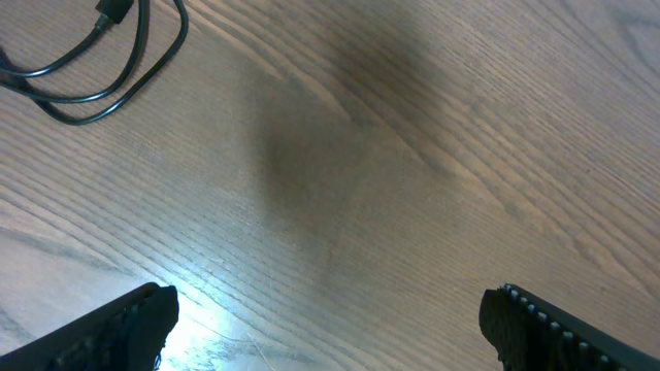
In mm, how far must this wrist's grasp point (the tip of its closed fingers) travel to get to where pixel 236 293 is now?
174

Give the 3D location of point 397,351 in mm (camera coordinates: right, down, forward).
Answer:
(52, 133, 268)

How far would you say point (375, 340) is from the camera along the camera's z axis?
265 mm

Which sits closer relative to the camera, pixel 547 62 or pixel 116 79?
pixel 116 79

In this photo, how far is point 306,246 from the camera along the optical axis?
261 mm

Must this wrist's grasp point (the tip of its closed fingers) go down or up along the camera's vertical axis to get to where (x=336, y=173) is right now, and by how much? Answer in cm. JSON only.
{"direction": "up", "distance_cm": 4.4}

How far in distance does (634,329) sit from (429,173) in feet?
0.829

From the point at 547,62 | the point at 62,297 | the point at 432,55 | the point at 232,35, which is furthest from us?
the point at 547,62

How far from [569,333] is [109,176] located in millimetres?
272

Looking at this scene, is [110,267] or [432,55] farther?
[432,55]

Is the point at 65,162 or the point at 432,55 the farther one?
the point at 432,55

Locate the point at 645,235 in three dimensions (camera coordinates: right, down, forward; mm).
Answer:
(308, 49, 328)

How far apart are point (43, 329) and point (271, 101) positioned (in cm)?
22.3

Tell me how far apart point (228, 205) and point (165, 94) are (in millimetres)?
96

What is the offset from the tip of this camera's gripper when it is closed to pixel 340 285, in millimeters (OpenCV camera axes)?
(7, 45, 168)

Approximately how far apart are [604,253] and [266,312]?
31.8 centimetres

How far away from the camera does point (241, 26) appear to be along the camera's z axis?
26.7 centimetres

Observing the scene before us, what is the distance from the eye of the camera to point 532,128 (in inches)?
12.31

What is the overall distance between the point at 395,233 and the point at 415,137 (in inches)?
3.30

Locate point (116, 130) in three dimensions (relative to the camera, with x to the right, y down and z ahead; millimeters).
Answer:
(-158, -41, 242)

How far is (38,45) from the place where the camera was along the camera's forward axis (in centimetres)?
23.7

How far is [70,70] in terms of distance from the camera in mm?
239

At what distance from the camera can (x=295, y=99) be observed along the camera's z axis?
0.888ft

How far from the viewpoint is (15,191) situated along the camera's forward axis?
0.226m

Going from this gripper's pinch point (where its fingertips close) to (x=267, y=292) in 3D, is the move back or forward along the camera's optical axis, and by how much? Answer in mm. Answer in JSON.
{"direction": "forward", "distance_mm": 157}

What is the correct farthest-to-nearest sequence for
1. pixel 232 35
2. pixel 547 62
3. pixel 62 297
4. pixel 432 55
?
pixel 547 62
pixel 432 55
pixel 232 35
pixel 62 297

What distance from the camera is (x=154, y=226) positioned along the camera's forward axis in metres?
0.241
